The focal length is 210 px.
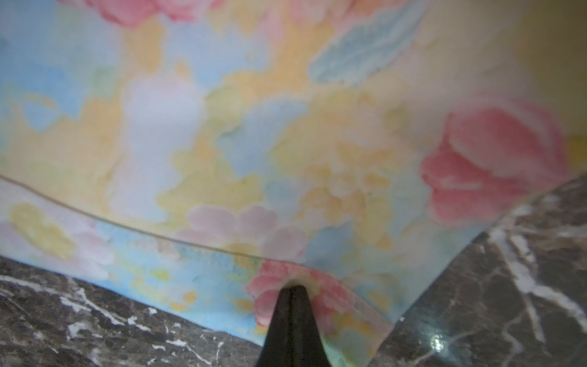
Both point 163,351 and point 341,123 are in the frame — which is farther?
point 163,351

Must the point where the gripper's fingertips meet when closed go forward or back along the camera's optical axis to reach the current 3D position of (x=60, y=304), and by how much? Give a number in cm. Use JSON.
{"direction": "forward", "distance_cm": 3.5}

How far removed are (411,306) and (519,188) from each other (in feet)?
0.206

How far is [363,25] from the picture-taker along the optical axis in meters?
0.061

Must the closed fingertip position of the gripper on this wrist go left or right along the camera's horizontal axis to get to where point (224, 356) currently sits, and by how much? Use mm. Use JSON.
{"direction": "left", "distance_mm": 41}

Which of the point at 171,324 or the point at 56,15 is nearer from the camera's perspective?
the point at 56,15

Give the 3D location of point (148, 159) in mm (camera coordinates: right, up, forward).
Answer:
(-56, 8, 79)

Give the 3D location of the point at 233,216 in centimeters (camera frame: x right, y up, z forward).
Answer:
(-2.6, -1.4, 8.9)

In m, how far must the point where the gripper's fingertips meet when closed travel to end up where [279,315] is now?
0.021

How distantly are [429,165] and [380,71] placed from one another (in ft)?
0.118

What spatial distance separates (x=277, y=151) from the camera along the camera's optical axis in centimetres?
7.7

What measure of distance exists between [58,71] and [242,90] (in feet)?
0.219

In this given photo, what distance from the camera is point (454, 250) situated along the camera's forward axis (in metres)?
0.084

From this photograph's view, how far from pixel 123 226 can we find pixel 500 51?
153 mm

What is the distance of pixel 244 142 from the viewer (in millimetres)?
76

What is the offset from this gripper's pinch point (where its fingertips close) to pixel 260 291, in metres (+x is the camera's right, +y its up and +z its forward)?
(-0.015, 0.000, 0.008)

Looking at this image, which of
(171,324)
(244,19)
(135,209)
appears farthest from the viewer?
(171,324)

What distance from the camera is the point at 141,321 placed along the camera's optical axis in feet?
0.410

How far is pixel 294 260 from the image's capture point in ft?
0.309

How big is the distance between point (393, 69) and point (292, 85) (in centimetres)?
3.2

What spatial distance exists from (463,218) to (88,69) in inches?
5.78

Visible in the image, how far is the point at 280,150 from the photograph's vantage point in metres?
0.076

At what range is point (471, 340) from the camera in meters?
0.098

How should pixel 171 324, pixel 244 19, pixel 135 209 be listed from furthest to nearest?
pixel 171 324, pixel 135 209, pixel 244 19

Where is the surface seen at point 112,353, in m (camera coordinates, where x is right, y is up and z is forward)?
(-0.124, -0.110, 0.140)

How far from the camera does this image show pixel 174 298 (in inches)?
4.47

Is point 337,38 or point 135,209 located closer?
point 337,38
